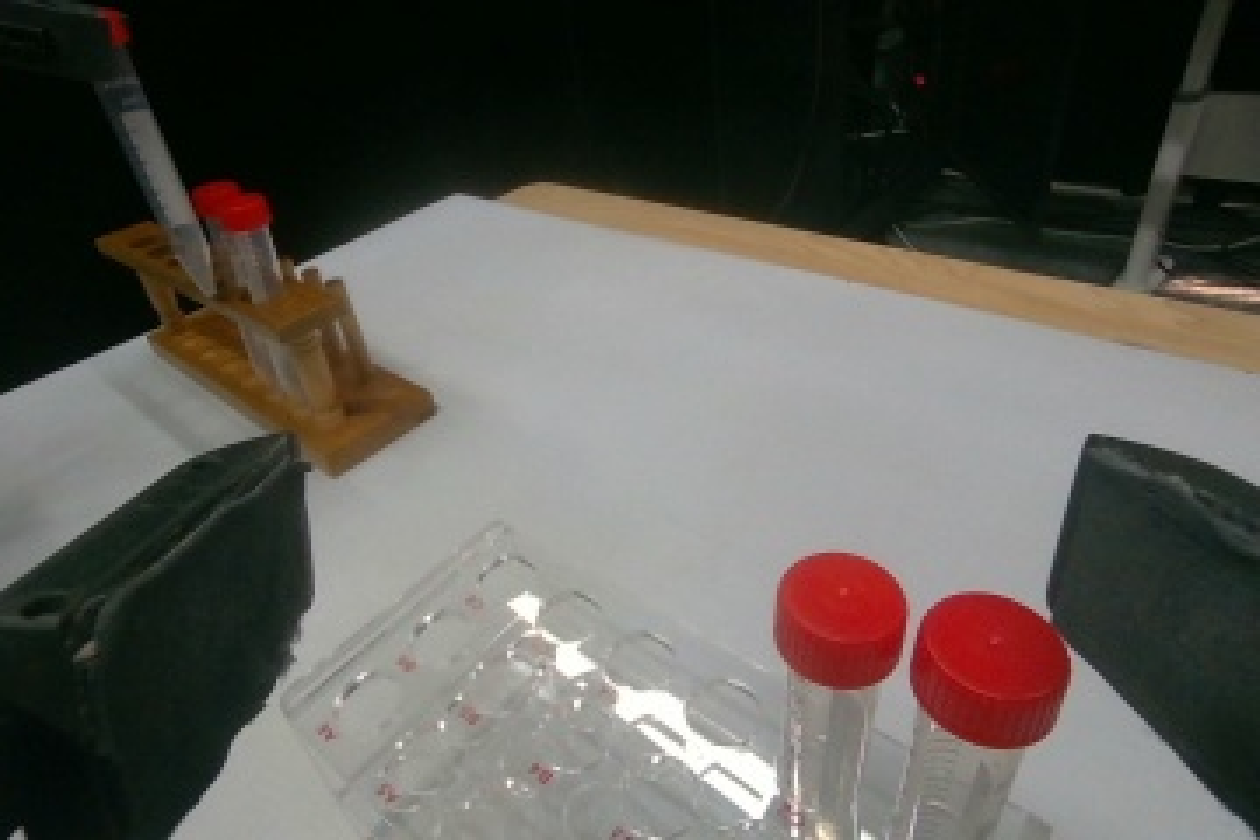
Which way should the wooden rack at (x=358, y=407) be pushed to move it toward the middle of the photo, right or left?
right
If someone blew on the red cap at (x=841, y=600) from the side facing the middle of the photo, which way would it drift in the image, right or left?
right
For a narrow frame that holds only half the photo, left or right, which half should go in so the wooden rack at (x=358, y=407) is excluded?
right
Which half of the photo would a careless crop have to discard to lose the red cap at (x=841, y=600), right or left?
right
